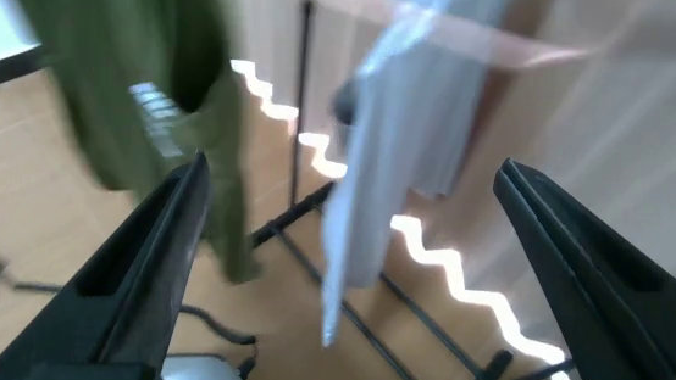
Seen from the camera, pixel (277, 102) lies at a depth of 1.34m.
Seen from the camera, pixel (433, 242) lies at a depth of 1.25m.
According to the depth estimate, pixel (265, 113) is 1.44m from the camera.
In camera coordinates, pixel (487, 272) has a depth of 1.17m.
